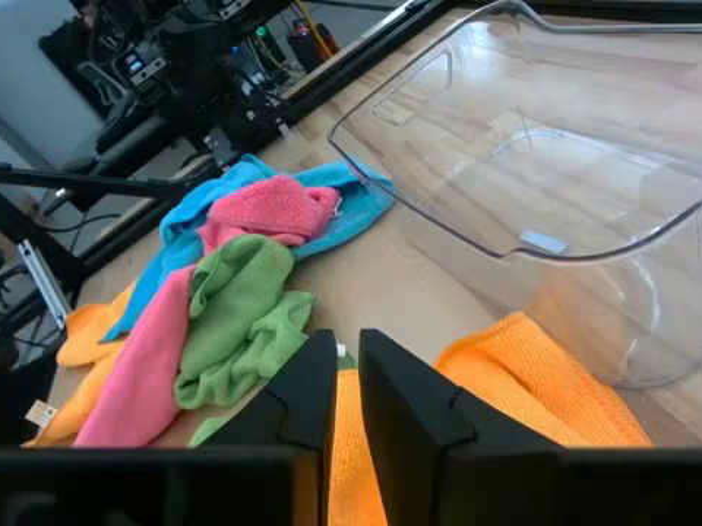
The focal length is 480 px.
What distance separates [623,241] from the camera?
0.999 feet

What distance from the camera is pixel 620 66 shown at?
0.42m

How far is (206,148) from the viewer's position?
790mm

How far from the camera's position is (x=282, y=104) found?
740 millimetres

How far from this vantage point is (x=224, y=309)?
0.37 meters

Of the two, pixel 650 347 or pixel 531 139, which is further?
pixel 531 139

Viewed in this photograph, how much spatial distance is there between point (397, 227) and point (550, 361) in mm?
206

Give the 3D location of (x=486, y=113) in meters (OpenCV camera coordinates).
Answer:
(0.129, -0.145, 0.474)

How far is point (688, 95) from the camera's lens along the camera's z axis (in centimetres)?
36.5

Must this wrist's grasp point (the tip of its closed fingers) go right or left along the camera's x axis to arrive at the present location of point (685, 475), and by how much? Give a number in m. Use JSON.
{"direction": "right", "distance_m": 0.025}

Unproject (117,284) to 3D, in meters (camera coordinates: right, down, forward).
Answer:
(-0.337, 0.031, 0.653)

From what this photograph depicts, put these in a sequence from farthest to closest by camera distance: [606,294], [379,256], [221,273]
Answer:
[379,256] → [221,273] → [606,294]

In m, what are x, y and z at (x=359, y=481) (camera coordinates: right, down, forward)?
(0.003, 0.103, 0.223)

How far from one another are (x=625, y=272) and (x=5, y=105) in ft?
15.99

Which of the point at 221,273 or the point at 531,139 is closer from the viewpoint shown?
the point at 221,273

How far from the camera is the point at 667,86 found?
1.246 ft

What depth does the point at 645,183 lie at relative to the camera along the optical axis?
328mm

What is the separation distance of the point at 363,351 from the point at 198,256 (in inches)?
15.95

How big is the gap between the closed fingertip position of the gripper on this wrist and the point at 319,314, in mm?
281

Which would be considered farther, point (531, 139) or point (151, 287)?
point (151, 287)

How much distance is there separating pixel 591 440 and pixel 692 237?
145 millimetres

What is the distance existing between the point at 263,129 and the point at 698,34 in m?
0.51

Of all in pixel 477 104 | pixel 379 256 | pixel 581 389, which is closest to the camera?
pixel 581 389

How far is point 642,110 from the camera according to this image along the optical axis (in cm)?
37.5

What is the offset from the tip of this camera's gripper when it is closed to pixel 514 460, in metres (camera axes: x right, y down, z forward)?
(0.016, 0.000, -0.062)

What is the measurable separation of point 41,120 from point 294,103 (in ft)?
14.03

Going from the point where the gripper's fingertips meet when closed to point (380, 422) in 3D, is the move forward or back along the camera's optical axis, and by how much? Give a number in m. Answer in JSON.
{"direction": "back", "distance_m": 0.018}
